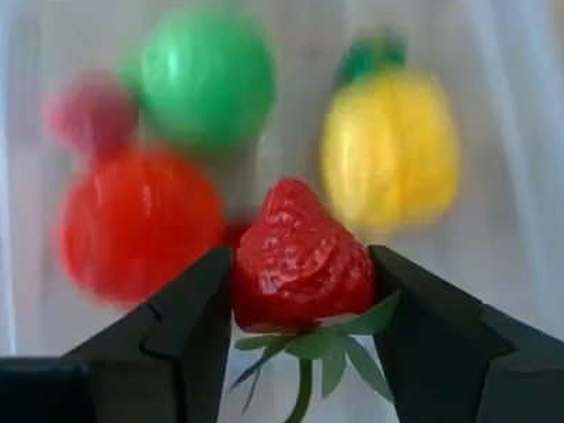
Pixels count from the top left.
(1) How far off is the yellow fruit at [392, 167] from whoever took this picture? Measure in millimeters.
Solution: 150 mm
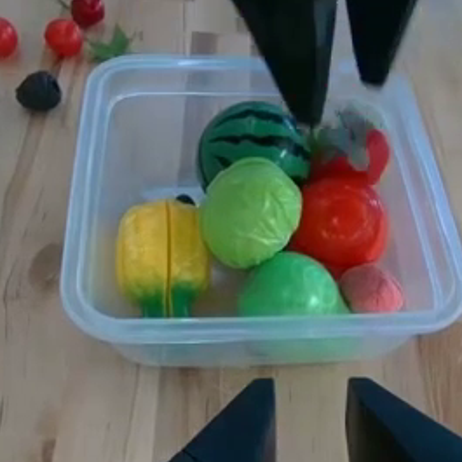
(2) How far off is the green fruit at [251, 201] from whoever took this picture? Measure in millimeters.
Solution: 255 mm
